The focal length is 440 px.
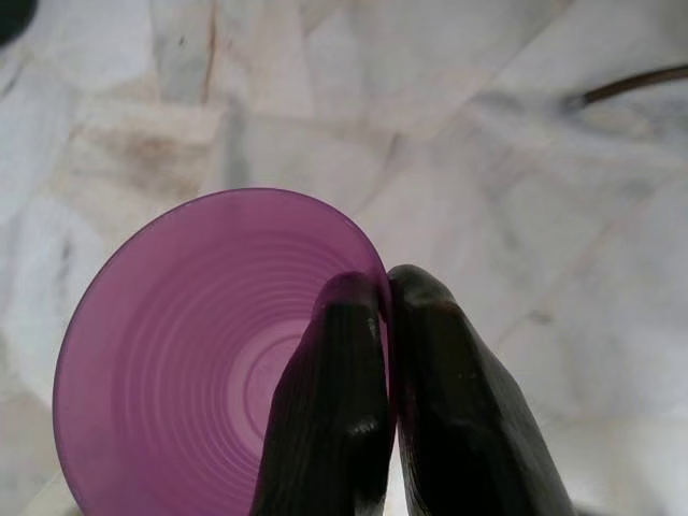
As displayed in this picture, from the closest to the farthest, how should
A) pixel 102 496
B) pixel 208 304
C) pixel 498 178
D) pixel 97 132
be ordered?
pixel 102 496, pixel 208 304, pixel 498 178, pixel 97 132

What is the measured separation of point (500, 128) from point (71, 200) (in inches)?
32.90

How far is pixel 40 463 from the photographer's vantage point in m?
0.793

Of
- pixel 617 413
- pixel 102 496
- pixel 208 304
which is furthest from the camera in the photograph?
pixel 617 413

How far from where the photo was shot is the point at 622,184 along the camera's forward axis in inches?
30.31

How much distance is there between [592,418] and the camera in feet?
2.141

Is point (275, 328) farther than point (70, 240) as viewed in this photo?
No

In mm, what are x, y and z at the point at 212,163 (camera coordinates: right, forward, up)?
(-261, 833, 177)

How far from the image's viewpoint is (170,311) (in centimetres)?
12.4

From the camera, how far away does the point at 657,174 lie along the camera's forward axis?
77.2 centimetres

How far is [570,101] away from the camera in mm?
799

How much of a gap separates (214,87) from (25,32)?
0.490 meters

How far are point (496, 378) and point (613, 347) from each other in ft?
2.387

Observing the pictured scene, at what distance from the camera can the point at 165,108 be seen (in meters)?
0.869

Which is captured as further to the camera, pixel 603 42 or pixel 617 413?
pixel 603 42

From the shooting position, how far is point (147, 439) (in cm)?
10.9

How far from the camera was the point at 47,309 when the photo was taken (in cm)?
83.6

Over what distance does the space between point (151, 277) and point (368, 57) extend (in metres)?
0.820

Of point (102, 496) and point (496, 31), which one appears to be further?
point (496, 31)

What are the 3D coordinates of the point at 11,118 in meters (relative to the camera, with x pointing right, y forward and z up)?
(-0.718, 0.928, 0.294)

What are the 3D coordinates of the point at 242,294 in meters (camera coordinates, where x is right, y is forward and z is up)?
(-0.033, 0.134, -0.011)

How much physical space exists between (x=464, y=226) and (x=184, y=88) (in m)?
0.609

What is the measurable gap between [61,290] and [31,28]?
603 mm
